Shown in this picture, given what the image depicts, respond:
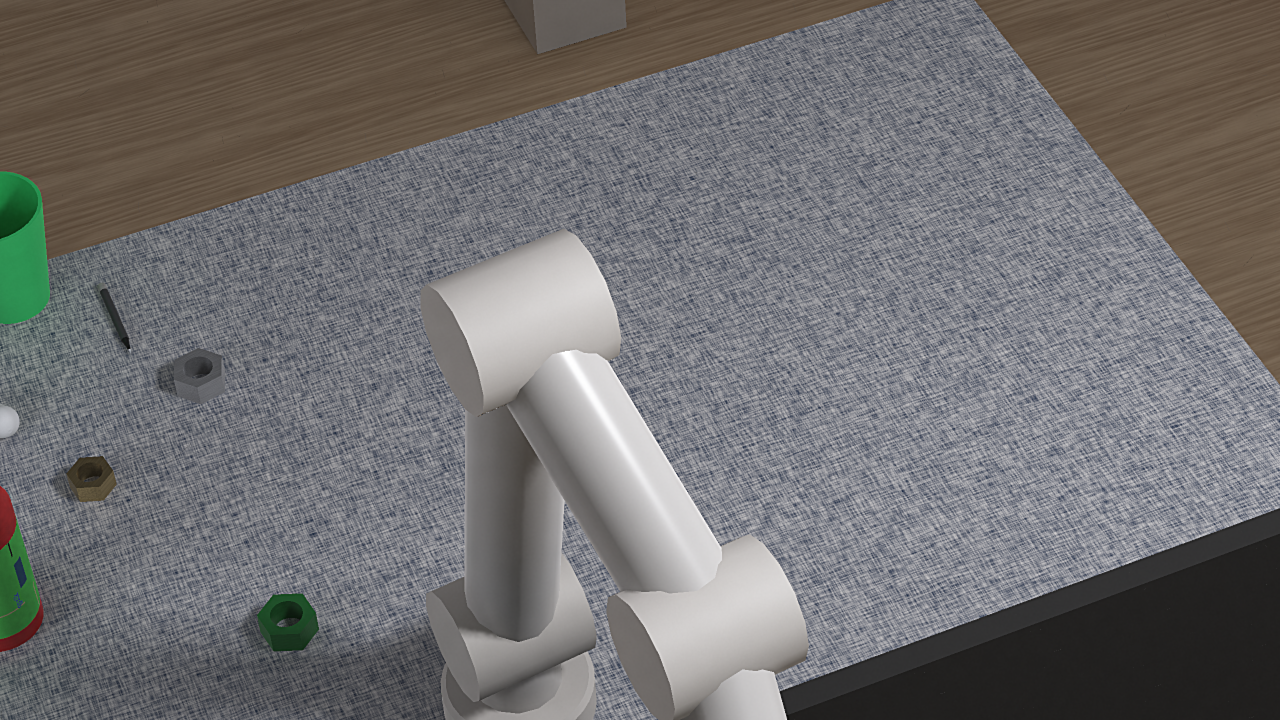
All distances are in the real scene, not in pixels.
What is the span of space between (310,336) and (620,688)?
0.450m

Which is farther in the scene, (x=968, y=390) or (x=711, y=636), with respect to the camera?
(x=968, y=390)

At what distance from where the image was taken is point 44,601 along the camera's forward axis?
7.282 feet

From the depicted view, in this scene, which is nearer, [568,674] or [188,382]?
[568,674]

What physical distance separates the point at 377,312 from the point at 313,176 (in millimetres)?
1522

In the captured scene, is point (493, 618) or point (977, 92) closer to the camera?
point (493, 618)

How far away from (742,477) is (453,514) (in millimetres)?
228

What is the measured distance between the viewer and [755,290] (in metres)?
2.419

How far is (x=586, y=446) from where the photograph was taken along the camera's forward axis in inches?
67.87

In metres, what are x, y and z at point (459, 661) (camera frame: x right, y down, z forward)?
(-0.127, 0.212, 2.045)

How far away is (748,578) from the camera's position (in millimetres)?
1733

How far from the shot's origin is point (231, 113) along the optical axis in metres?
4.005

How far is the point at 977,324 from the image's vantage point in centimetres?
238.2

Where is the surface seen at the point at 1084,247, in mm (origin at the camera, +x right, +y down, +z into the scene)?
(373, -94, 2438)

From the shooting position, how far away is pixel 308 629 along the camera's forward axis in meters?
2.174

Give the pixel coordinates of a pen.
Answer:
(114, 315)

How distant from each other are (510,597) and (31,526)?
1.620ft

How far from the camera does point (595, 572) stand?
221.8cm
